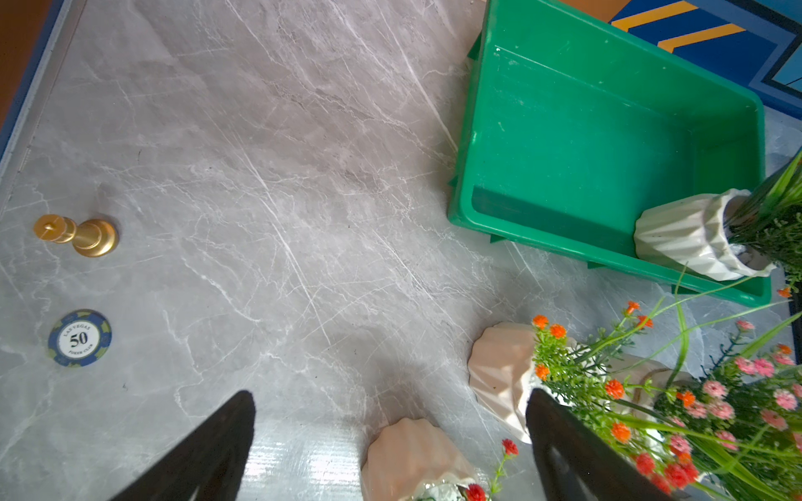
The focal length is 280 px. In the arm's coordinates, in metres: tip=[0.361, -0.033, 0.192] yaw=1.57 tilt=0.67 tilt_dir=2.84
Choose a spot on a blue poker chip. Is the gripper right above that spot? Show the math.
Blue poker chip: pixel (79, 341)
Going straight down, the gripper lands at: (350, 337)
Offset right in the picture ≈ -0.212 m
Offset up in the picture ≈ 0.004 m
Picture right, in the arm's axes = (cos(yaw), sin(yaw)) = (cos(1.57), sin(1.57)) = (0.001, 1.000)
Picture up, in the arm's axes = (-sin(yaw), cos(yaw)) = (-1.000, 0.001)
Move = offset right · picture right + offset up · picture up = -0.212 · (0.001, 1.000) + 0.004 · (-1.000, 0.001) = (-0.004, -0.212) m
New position = tip + move = (0.361, -0.033) + (-0.004, -0.212) = (0.357, -0.245) m
Distance to move = √((-0.004)² + (-0.212)²) = 0.212 m
Lined up (within 0.02 m)? 0.212 ≥ 0.02, so no
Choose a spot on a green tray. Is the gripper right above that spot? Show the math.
Green tray: pixel (602, 129)
Going straight down, the gripper lands at: (350, 337)
Offset right in the picture ≈ 0.319 m
Offset up in the picture ≈ 0.232 m
Picture right, in the arm's axes = (cos(yaw), sin(yaw)) = (cos(1.57), sin(1.57)) = (0.001, 1.000)
Picture up, in the arm's axes = (-sin(yaw), cos(yaw)) = (-1.000, 0.001)
Move = offset right · picture right + offset up · picture up = 0.319 · (0.001, 1.000) + 0.232 · (-1.000, 0.001) = (-0.232, 0.319) m
New position = tip + move = (0.361, -0.033) + (-0.232, 0.319) = (0.129, 0.286) m
Distance to move = √((-0.232)² + 0.319²) = 0.394 m
Lined up (within 0.02 m)? 0.394 ≥ 0.02, so no
